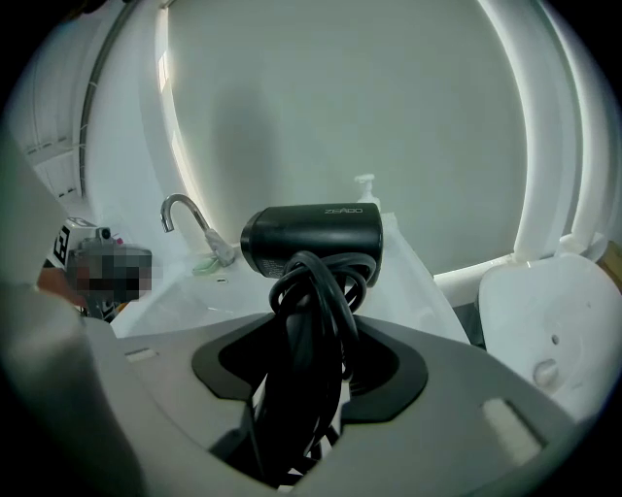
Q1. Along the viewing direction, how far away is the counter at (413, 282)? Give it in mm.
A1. Approximately 210 millimeters

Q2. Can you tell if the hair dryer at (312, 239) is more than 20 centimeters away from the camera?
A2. No

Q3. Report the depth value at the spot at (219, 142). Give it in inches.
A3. Approximately 17.3 inches

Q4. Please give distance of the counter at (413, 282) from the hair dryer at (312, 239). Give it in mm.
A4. Approximately 204 millimeters

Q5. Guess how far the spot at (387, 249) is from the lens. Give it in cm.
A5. Approximately 29.7 centimeters

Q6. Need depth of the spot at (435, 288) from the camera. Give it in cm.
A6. Approximately 18.2 centimeters

